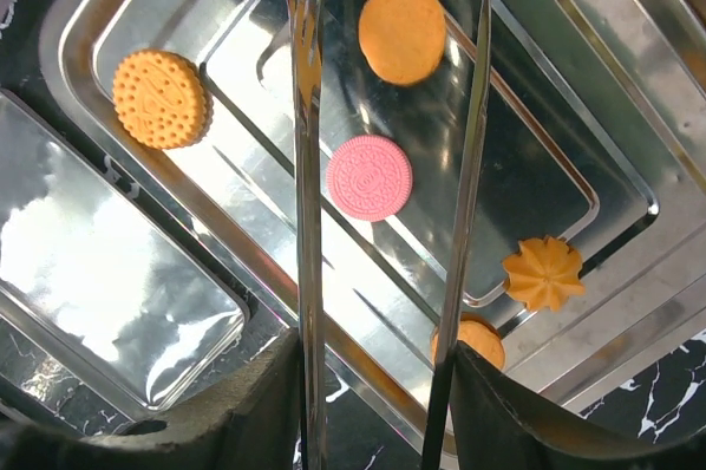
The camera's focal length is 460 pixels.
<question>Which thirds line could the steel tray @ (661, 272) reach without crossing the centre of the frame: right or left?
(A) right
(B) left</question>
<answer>A</answer>
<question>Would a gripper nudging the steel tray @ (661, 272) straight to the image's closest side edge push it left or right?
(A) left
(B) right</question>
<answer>B</answer>
